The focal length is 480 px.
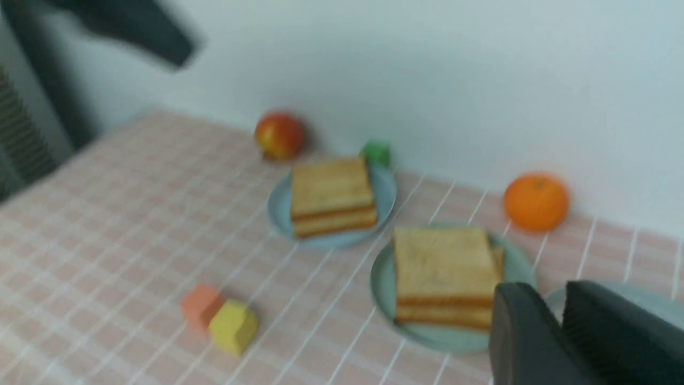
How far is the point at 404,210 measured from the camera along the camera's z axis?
0.678 metres

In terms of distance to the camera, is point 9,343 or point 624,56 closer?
point 624,56

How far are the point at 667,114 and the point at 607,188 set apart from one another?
11.5 centimetres

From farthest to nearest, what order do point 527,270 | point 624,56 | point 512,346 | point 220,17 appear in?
point 220,17
point 527,270
point 624,56
point 512,346

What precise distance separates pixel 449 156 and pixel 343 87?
0.188m

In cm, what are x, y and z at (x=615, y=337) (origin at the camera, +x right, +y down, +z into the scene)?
(4.7, 2.5, 8.8)

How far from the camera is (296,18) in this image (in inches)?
27.36

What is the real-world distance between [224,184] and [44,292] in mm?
282

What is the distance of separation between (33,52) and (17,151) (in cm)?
27.2

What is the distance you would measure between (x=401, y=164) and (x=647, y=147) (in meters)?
0.327

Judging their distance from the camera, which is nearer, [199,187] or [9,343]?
[9,343]

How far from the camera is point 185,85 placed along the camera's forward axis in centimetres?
92.3

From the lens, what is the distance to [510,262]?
0.577m

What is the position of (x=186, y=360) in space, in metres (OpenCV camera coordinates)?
(-0.179, 0.172, 0.525)

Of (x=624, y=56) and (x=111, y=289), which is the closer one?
(x=624, y=56)

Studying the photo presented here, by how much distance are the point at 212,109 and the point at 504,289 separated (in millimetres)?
892

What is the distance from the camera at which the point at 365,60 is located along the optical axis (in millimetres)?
675

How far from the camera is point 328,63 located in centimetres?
71.2

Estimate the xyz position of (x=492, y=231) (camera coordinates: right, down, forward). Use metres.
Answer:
(0.182, 0.039, 0.629)

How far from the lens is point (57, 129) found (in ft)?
3.682

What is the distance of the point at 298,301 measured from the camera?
572 mm

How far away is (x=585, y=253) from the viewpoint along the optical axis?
0.584m

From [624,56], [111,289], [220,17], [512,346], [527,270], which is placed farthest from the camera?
[220,17]
